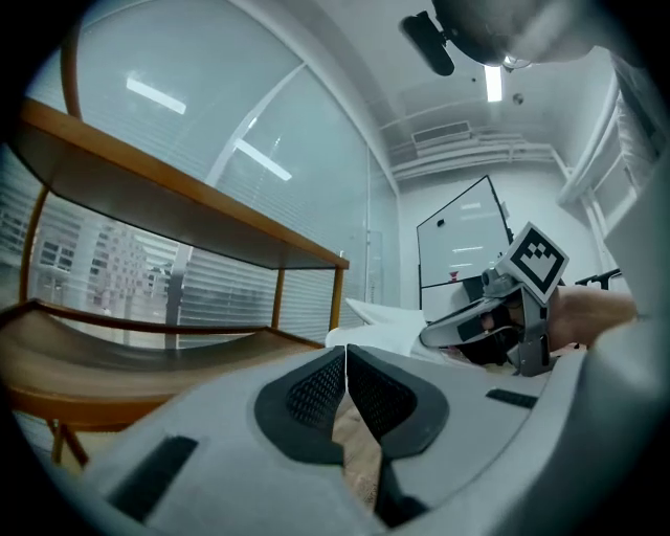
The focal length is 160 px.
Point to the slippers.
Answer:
(379,319)

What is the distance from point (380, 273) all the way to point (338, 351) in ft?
4.592

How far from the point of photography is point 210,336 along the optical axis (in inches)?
13.31

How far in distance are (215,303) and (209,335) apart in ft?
0.340

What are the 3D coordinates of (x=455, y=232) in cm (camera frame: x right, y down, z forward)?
(122.9, -37.2, 139.5)

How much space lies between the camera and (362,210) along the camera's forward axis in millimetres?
1226

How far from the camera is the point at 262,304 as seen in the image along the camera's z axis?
0.538 meters

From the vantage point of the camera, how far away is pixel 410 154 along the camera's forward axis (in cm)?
207.6

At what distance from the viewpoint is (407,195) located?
2.362 meters

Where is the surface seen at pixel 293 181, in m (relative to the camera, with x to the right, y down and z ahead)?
(-0.203, -0.407, 0.668)

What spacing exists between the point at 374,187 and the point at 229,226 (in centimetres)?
160.7

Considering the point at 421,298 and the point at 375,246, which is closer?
the point at 375,246

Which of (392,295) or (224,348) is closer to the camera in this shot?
(224,348)

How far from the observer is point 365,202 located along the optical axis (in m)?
1.285

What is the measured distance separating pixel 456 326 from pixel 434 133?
280.4 cm

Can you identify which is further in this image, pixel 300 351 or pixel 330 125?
pixel 330 125

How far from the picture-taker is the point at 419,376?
6.2cm

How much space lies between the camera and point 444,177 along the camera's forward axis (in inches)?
84.20
